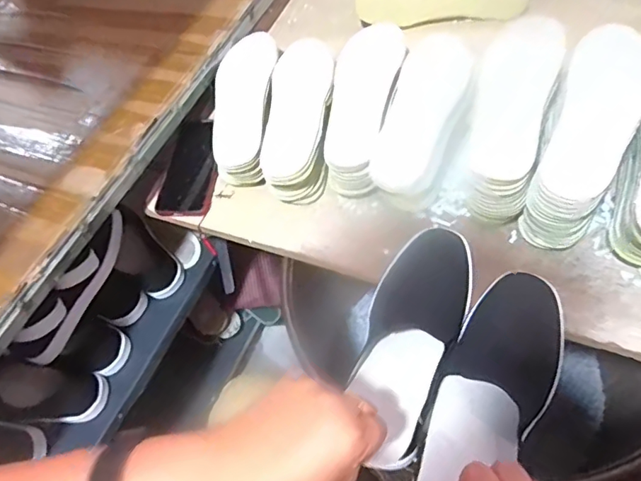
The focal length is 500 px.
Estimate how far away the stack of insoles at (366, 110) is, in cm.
68.1
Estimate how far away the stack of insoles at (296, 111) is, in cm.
67.6
